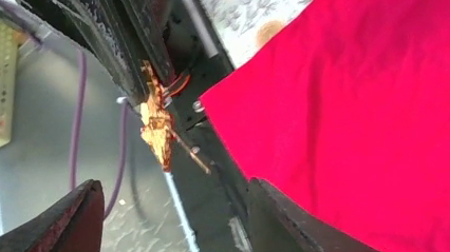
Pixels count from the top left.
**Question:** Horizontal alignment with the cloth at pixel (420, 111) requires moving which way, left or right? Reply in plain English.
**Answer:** Compared with the jaws, the cloth at pixel (420, 111) is off to the right.

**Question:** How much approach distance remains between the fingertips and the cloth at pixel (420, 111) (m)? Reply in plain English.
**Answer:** The approach-axis offset between the TCP and the cloth at pixel (420, 111) is 0.192 m.

